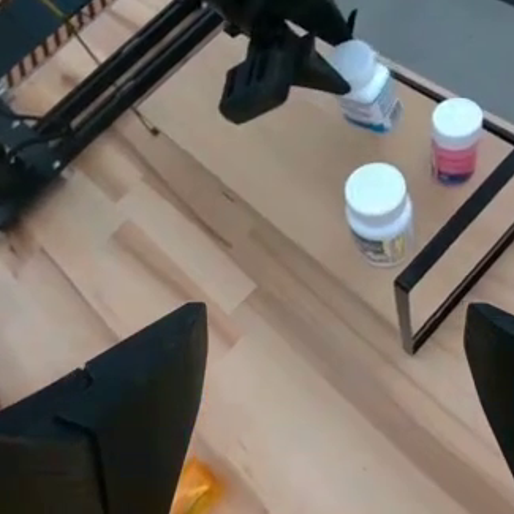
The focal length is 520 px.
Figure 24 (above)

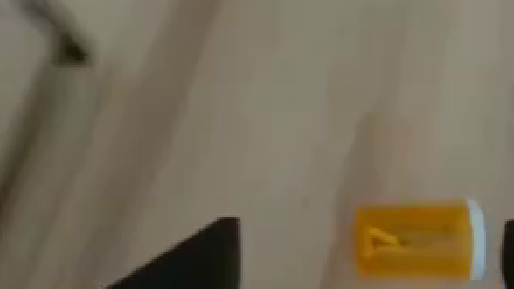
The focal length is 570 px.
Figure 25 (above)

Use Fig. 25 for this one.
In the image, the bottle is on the right.
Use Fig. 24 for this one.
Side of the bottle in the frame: right.
